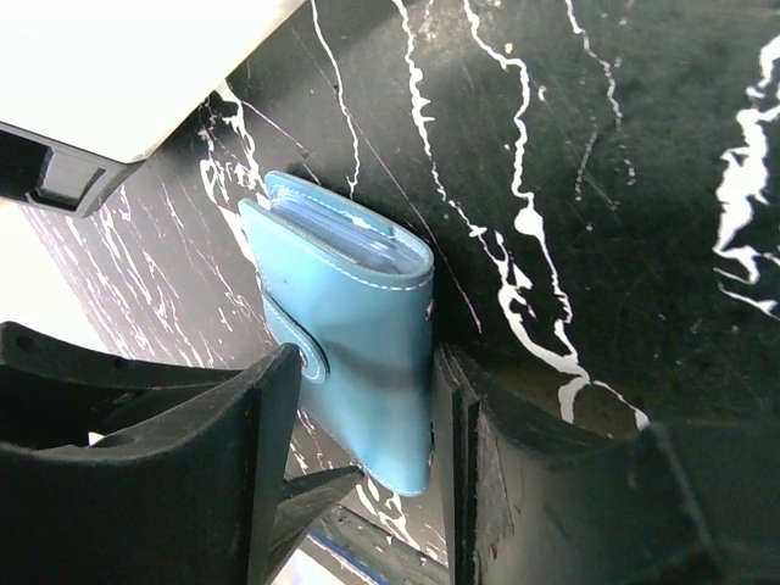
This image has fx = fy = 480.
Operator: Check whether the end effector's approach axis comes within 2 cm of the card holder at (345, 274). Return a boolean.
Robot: False
